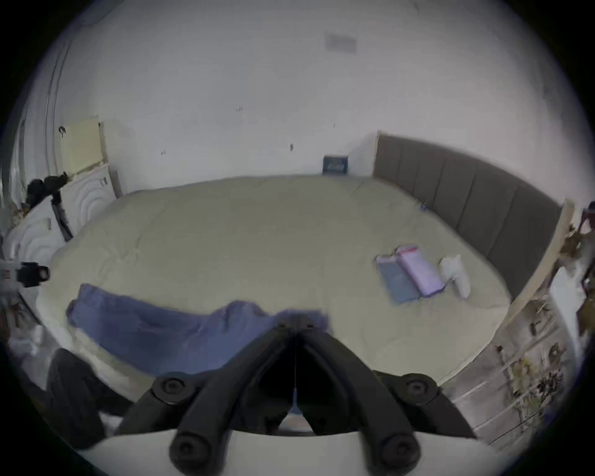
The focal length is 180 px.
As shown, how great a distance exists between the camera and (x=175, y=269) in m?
0.37

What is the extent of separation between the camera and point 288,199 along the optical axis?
0.87 meters

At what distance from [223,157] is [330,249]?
1.00 meters

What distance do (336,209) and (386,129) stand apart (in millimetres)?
905

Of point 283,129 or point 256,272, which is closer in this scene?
point 256,272

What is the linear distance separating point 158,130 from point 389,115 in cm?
170.7

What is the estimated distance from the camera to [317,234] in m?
0.58

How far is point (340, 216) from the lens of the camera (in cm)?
71.6

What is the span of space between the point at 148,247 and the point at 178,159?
921 mm

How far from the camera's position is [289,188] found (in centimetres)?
103.5

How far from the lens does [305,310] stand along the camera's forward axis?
330 millimetres

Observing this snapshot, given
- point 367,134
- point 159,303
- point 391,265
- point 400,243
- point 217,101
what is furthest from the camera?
point 367,134

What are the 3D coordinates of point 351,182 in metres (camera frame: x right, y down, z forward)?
(0.405, -0.421, 1.252)

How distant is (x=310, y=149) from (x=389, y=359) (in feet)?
3.94

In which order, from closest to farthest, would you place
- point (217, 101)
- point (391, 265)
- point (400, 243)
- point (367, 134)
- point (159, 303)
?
point (159, 303), point (391, 265), point (400, 243), point (217, 101), point (367, 134)

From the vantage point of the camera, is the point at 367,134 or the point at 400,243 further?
the point at 367,134

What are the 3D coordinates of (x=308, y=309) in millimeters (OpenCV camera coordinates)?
(22, 142, 332)

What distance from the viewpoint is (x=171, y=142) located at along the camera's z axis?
3.019 feet

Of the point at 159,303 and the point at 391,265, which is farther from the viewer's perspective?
the point at 391,265

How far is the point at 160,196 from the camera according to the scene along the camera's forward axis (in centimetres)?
83.2

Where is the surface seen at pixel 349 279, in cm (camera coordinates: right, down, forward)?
(12.8, 10.1, 41.5)

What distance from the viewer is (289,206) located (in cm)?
78.4

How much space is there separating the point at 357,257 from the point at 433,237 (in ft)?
1.25
